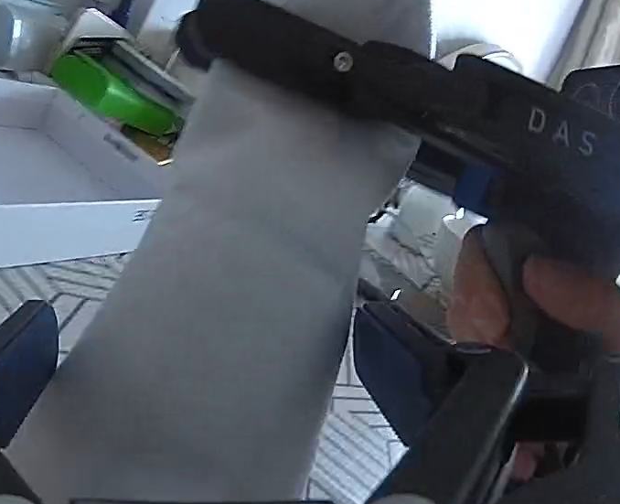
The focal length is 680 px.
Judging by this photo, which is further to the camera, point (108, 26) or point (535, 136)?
point (108, 26)

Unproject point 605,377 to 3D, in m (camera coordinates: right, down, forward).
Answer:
(0.045, 0.020, 0.095)

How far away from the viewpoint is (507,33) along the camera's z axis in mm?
2027

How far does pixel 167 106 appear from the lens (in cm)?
68.2

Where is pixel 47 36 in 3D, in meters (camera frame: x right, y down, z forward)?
(-0.238, -0.195, 0.567)

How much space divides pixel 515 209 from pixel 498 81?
0.224ft

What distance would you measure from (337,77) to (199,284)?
60 millimetres

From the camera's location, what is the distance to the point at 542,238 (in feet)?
0.709

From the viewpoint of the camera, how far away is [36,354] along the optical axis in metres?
0.120

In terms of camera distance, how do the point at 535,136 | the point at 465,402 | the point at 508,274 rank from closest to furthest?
1. the point at 465,402
2. the point at 535,136
3. the point at 508,274

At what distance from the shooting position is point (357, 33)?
168mm

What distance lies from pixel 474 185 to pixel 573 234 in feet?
0.121

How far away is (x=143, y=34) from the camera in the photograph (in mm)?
698

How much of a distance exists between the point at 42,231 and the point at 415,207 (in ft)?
1.783

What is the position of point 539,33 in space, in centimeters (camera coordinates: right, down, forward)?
(87.7, -77.8, 235.6)

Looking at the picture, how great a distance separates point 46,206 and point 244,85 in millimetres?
221

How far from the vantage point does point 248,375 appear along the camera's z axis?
0.143 metres

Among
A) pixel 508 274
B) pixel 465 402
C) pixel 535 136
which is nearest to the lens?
pixel 465 402

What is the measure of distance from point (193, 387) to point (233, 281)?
0.025 meters

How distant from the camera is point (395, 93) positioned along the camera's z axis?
0.160 m

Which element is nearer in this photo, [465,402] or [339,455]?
[465,402]

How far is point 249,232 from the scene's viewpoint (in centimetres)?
15.2

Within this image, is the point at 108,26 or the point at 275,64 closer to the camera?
the point at 275,64
